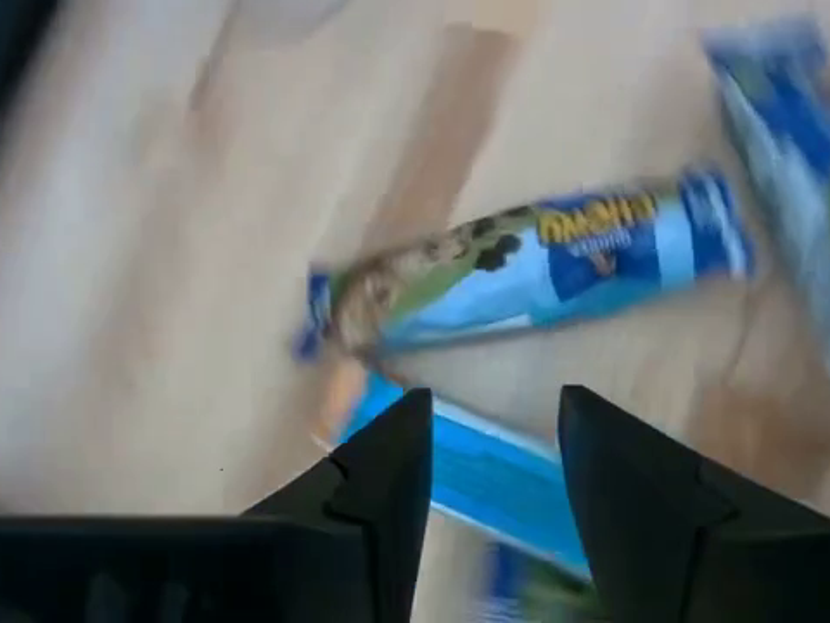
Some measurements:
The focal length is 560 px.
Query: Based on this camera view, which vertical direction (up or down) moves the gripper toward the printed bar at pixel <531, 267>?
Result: Up
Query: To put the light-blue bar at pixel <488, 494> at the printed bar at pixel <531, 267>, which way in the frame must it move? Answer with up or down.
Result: Up
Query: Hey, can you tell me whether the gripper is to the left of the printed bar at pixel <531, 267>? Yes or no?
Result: Yes
